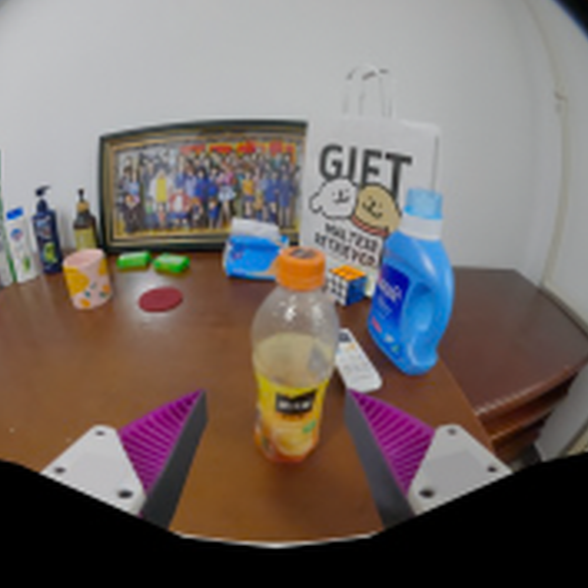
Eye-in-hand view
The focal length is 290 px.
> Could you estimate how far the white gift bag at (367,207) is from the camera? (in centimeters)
52.2
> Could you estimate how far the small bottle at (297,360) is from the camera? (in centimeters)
19.5
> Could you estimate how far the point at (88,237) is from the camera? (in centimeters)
61.3
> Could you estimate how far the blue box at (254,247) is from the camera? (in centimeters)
61.9
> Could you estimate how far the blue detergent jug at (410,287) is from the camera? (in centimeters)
36.3
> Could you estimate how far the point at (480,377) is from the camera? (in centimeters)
47.2
